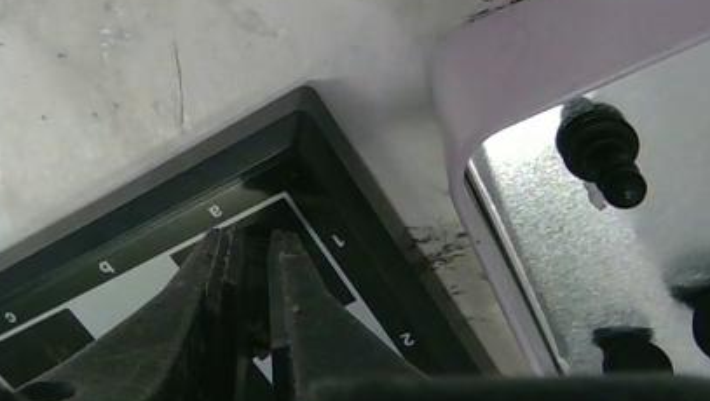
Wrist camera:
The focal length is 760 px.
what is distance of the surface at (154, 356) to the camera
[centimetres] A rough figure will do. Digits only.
8
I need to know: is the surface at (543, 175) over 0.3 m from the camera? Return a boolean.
false
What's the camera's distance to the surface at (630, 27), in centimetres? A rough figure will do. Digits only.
12
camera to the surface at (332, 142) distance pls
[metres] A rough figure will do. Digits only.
0.16
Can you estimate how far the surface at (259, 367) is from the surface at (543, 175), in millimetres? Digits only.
82
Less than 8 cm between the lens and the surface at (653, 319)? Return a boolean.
false
